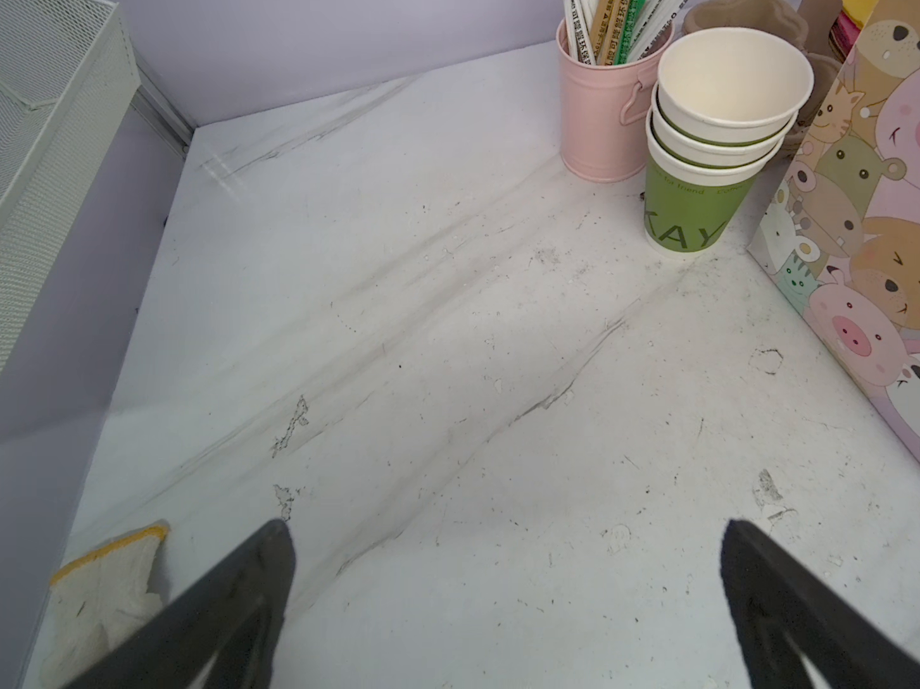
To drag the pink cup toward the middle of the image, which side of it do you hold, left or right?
left
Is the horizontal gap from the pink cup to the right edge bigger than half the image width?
no
